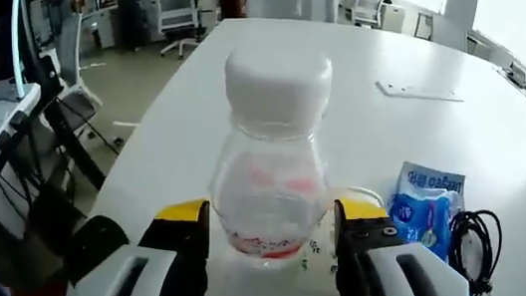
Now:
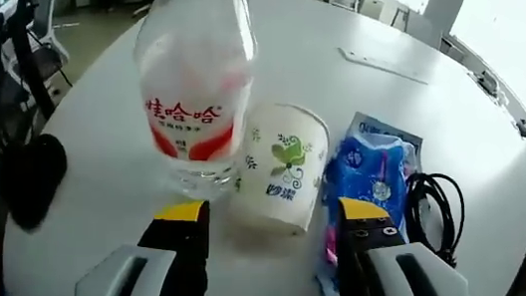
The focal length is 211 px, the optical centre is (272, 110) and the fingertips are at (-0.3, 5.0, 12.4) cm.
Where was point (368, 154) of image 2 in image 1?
[416, 206]
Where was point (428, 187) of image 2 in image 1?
[471, 224]
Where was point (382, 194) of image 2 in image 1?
[428, 241]
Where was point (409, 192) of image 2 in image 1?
[453, 232]
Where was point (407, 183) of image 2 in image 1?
[452, 225]
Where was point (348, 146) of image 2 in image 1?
[399, 203]
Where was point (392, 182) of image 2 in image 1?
[438, 230]
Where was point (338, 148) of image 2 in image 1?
[389, 204]
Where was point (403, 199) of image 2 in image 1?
[448, 241]
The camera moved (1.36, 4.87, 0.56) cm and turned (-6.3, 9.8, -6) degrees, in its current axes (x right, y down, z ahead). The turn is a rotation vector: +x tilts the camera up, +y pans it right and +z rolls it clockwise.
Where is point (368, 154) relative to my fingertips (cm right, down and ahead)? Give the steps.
Match in image 1: (416, 206)
Lens distortion: too large to triangulate
Estimated depth ≈ 18.4 cm
Right of the camera ≈ 9.2 cm
Down from the camera ≈ 4.3 cm
From the fingertips = (right, down, depth) − fingertips = (9.2, 4.3, 18.4) − (-0.3, 5.0, 12.4) = (9.5, -0.7, 6.0) cm
Between the fingers? no
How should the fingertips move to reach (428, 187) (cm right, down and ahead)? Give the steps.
Match in image 1: (471, 224)
Lens distortion: too large to triangulate
Estimated depth ≈ 17.1 cm
Right of the camera ≈ 17.1 cm
Down from the camera ≈ 8.5 cm
From the fingertips = (right, down, depth) − fingertips = (17.1, 8.5, 17.1) − (-0.3, 5.0, 12.4) = (17.4, 3.5, 4.7) cm
Between the fingers? no
